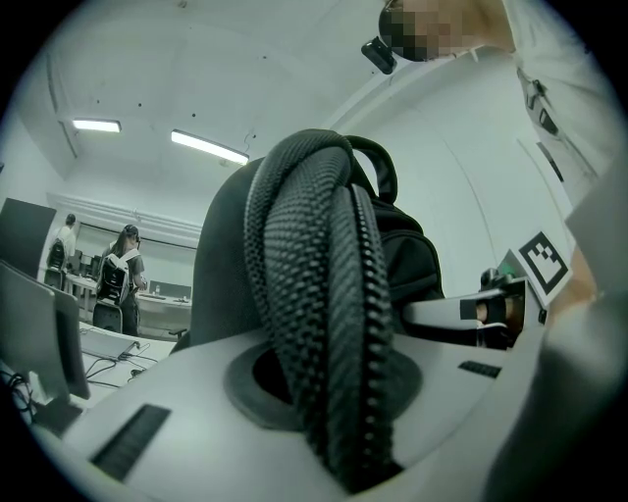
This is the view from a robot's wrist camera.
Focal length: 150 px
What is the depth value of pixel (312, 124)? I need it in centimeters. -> 182.2 centimeters
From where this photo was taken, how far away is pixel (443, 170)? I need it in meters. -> 0.810 meters
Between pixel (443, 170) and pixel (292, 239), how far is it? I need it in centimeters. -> 132.9 centimeters
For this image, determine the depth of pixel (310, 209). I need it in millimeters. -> 71 millimeters
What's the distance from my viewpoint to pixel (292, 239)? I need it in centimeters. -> 6.7 centimeters
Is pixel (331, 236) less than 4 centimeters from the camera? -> No
